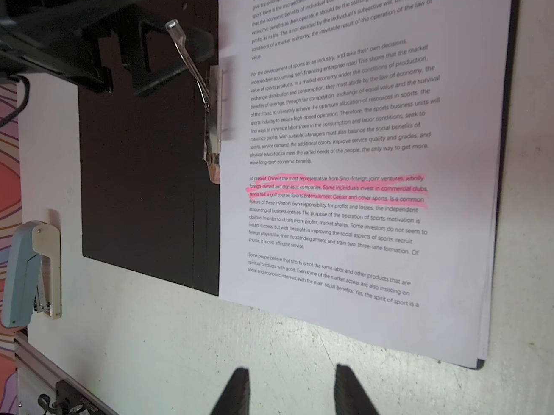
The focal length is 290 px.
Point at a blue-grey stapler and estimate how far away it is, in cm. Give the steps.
Position in the image: (28, 270)
Endpoints: (31, 221), (31, 315)
Size in the image = 315 - 221 = 94 px
True size: about 13.7 cm
Distance from the camera = focal length * true size / size in the image = 290 * 13.7 / 94 = 42.3 cm
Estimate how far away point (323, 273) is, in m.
0.226
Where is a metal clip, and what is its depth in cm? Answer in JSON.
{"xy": [211, 99], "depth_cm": 27.2}
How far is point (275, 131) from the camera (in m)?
0.240
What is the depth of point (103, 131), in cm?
37.2
